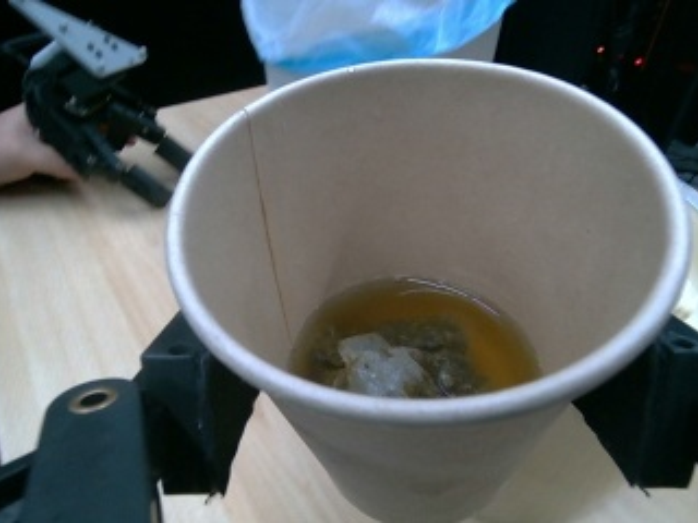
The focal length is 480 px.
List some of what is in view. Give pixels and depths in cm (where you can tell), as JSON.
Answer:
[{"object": "spent tea bag", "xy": [387, 365]}, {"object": "cup", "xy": [430, 295], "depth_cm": 14.2}]

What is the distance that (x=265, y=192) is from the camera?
93 mm

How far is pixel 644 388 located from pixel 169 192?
16.17 inches

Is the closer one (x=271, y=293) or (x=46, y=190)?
(x=271, y=293)

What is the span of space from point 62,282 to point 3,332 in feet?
0.169

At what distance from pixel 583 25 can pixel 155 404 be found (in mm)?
1897

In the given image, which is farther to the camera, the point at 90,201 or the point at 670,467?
the point at 90,201

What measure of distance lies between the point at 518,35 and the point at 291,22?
172.3 centimetres

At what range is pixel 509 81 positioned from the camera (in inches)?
3.37

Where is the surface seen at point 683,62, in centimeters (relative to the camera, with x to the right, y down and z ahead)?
(130.0, -77.5, 177.2)

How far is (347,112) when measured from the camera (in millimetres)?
95

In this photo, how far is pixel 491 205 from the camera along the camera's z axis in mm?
108

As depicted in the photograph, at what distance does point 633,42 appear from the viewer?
1839mm

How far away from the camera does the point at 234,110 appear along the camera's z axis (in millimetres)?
600

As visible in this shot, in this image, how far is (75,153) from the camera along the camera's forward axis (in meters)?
0.386

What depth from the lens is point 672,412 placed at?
6.8 centimetres

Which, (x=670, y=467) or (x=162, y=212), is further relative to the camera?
(x=162, y=212)

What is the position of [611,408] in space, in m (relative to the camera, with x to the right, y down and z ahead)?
(0.045, 0.025, 0.079)
